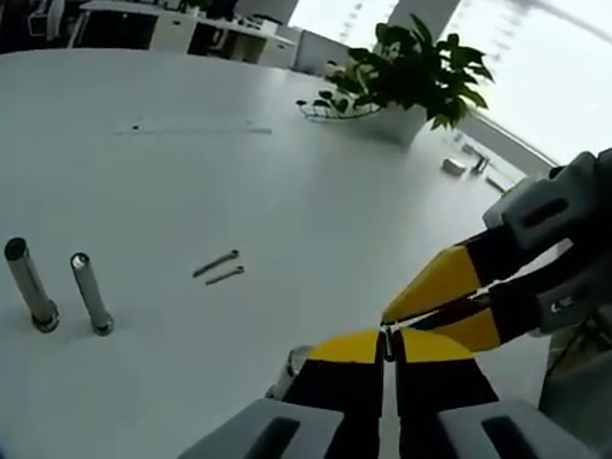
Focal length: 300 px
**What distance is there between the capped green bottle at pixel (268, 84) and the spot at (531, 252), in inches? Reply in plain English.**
I can't tell, because I don't see any capped green bottle.

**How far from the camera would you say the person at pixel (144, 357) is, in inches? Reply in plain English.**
I don't see a person.

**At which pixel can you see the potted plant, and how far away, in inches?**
(408, 71), 26.4 inches

